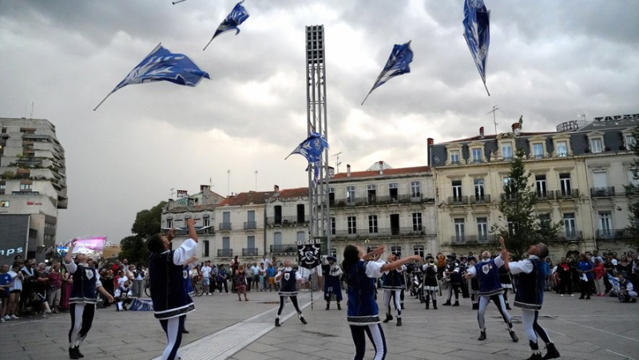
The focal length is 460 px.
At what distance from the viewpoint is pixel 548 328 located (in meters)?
10.7

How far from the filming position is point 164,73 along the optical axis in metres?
11.1

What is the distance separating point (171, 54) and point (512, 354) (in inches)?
388

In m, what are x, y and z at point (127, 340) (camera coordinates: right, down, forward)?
(-4.12, 3.45, 9.93)

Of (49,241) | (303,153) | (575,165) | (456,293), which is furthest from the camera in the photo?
(49,241)

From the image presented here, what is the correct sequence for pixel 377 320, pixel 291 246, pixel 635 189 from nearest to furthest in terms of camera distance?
1. pixel 377 320
2. pixel 635 189
3. pixel 291 246

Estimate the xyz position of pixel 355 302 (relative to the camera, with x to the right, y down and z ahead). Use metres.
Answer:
(0.49, 1.65, 6.25)

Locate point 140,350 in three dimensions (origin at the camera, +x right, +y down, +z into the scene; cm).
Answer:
(-341, 323, 880)

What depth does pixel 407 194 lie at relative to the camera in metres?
45.9

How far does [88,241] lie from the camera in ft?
122

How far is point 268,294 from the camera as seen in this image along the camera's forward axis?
88.4 ft

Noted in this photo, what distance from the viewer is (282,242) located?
5031 cm

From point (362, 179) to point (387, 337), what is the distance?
37968mm

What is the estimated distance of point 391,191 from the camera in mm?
46844

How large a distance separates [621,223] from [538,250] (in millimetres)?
39838

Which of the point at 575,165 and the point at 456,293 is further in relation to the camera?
the point at 575,165

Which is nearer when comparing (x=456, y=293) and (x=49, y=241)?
(x=456, y=293)

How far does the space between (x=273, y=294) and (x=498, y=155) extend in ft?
91.4

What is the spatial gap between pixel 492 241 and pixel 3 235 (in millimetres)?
36508

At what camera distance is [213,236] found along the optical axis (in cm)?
5319

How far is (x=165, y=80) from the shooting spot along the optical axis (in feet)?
36.6

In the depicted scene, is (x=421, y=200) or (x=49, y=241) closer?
(x=421, y=200)

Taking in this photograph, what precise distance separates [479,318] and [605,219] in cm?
3830
